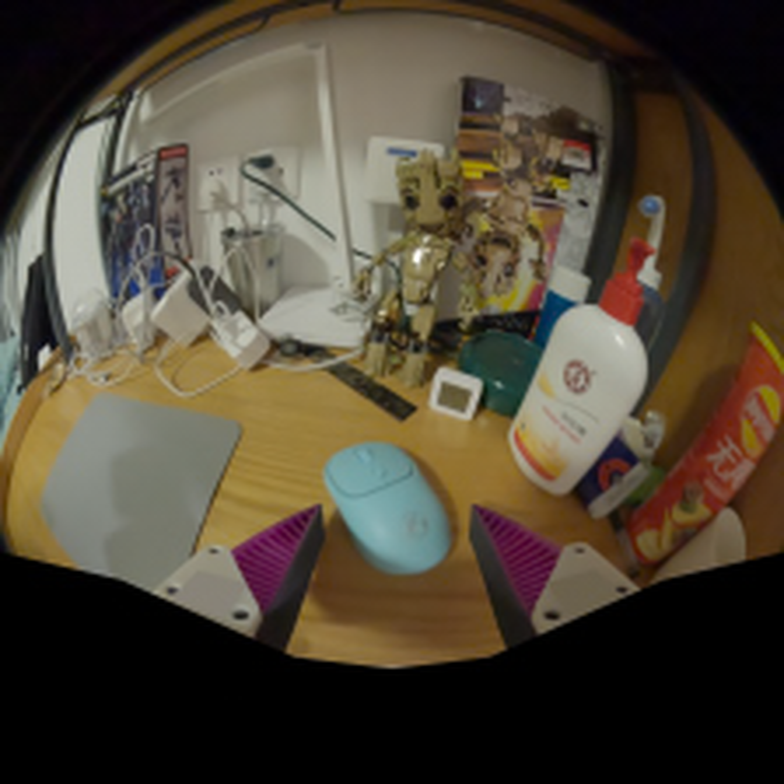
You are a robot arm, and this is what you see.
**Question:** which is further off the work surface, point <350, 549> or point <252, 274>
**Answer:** Point <252, 274>.

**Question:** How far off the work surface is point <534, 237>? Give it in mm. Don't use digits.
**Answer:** One hundred fifty-seven millimetres.

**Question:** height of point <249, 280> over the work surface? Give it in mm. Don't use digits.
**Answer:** Sixty-eight millimetres.

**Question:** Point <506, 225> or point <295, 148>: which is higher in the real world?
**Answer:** Point <295, 148>.

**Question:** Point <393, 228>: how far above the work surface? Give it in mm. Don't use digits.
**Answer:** One hundred twenty-six millimetres.

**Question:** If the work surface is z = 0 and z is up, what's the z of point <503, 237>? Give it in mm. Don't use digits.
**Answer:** One hundred forty-seven millimetres.

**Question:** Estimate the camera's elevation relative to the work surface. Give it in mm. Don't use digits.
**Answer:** Two hundred millimetres.

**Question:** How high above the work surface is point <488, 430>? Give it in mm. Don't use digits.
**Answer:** Zero millimetres.

